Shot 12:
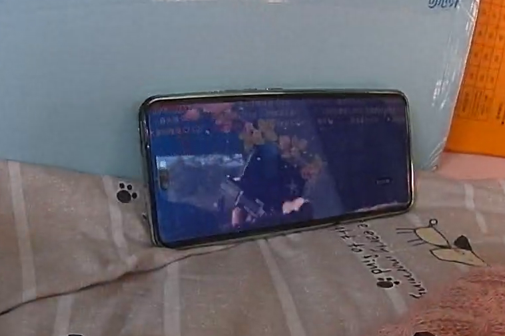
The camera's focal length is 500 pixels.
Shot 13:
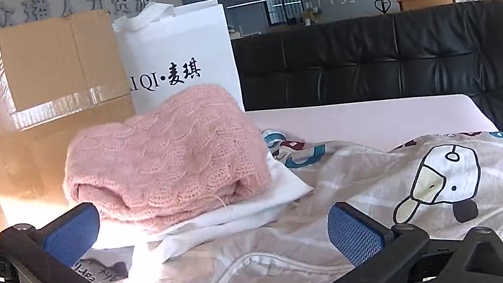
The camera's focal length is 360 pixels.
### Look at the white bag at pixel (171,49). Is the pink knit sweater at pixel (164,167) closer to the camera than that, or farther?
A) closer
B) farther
A

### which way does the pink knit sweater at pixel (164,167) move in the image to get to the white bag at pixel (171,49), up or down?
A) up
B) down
A

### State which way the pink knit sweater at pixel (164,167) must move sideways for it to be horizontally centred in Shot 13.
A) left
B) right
B

